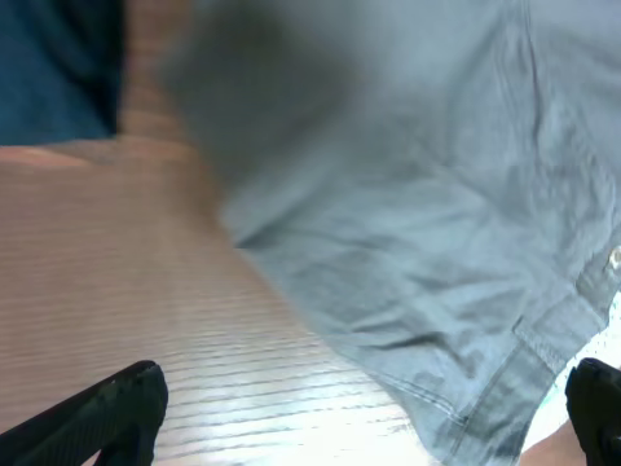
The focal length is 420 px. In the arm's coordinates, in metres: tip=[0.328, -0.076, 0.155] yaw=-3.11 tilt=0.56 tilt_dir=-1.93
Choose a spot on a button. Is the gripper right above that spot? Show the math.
Button: at (619, 254)
Where the gripper would land: (302, 304)
Offset right in the image ~ 0.227 m
Offset up in the image ~ 0.034 m
Image right, in the arm's axes = (cos(yaw), sin(yaw)) = (cos(-3.11), sin(-3.11)) = (-1.000, -0.032)
Image up, in the arm's axes = (-sin(yaw), cos(yaw)) = (0.032, -1.000)
Move = offset right * image right + offset up * image up = 0.227 * (-1.000, -0.032) + 0.034 * (0.032, -1.000) = (-0.226, -0.041) m
Target = tip + move = (0.328, -0.076) + (-0.226, -0.041) = (0.102, -0.117) m
Distance to move = sqrt((-0.226)**2 + (-0.041)**2) = 0.230 m
Lined up (within 0.02 m)? 0.230 >= 0.02, so no
